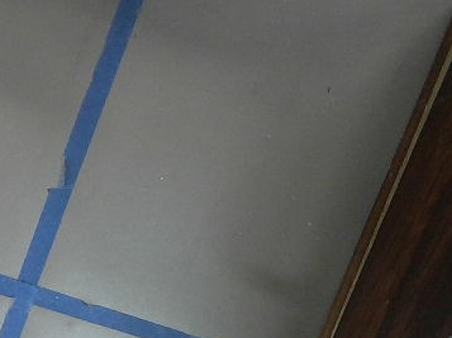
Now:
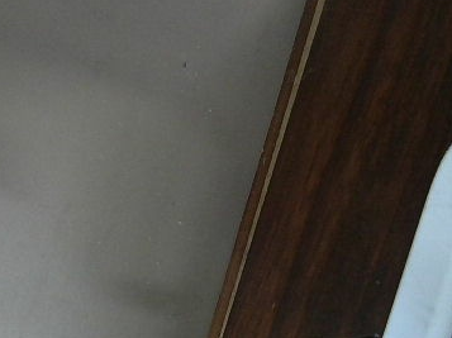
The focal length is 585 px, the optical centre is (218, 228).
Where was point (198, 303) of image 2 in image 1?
[318, 295]
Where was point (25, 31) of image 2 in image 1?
[202, 56]
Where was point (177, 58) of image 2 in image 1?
[322, 84]
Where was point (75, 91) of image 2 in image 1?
[235, 107]
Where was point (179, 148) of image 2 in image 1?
[315, 160]
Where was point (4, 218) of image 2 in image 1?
[169, 205]
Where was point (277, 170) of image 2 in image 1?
[401, 185]
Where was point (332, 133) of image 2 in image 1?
out of view
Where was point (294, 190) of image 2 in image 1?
[415, 204]
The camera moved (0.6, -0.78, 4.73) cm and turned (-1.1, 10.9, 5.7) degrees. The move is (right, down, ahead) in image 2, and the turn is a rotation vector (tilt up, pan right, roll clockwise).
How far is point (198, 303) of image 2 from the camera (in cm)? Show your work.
In image 1: (318, 295)
Lens distortion: small
Corrected for the turn = (318, 295) rotated by (1.1, -10.9, -5.7) degrees = (211, 278)
Shift in y = 278 − 303 = -25 px
Pixels from centre = 278 − 228 = 50 px
Depth = (focal length × move down − pixels from centre × move ahead) ÷ shift = (585 × (-0.78) − 50 × 4.73) ÷ (-25) = (-456.3 − 236.5) ÷ (-25) = -692.8 ÷ (-25) = 27.7 cm
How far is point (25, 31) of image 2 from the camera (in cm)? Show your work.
In image 1: (202, 56)
Lens distortion: small
Corrected for the turn = (202, 56) rotated by (1.1, -10.9, -5.7) degrees = (70, 47)
Shift in x = 70 − 25 = 45 px
Pixels from centre = 70 − 218 = -148 px
Depth = (focal length × move right − pixels from centre × move ahead) ÷ shift = (585 × 0.6 − (-148) × 4.73) ÷ 45 = (351 − (-700.04)) ÷ 45 = 1051.04 ÷ 45 = 23.4 cm
